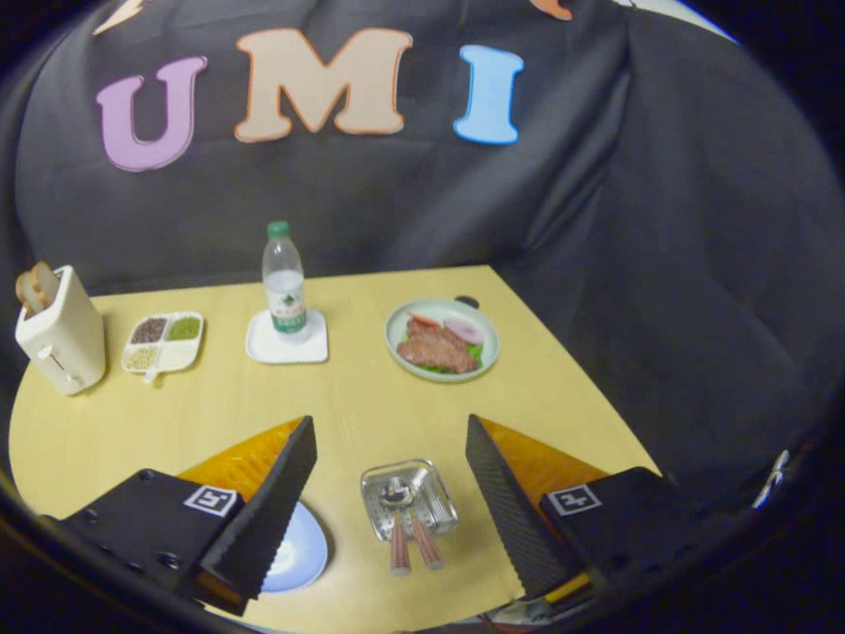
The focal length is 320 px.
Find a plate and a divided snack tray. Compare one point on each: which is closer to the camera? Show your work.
Plate: at (439, 309), depth ~ 61.4 cm
Divided snack tray: at (159, 348), depth ~ 43.7 cm
Depths: 43.7 < 61.4
Answer: divided snack tray
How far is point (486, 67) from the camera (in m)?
0.502
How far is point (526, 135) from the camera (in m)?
0.627
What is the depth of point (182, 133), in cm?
44.6
